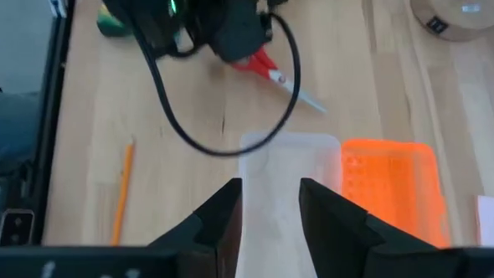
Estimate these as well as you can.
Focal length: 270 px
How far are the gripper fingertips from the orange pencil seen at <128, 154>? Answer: Around 12.6 in
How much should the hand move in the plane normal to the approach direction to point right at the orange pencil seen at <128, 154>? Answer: Left 6.8 in, down 3.3 in
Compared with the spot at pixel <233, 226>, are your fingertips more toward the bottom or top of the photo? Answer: Top
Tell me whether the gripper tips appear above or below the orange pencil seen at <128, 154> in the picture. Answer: Below
